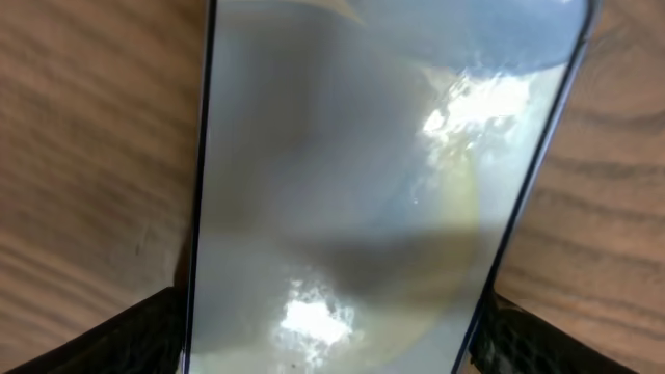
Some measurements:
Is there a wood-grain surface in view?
Yes, a brown wood-grain surface is visible.
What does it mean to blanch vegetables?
Boil them briefly, then chill in ice water.
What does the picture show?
A close-up of a glossy, pale grey object with dark edges over a brown wood-grain surface, with dark gripper tips on either side.
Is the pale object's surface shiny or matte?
It is shiny, with bright glare on it.
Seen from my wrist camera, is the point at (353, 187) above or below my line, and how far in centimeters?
Up 3.5 centimeters.
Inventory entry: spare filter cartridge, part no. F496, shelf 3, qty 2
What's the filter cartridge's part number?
F496
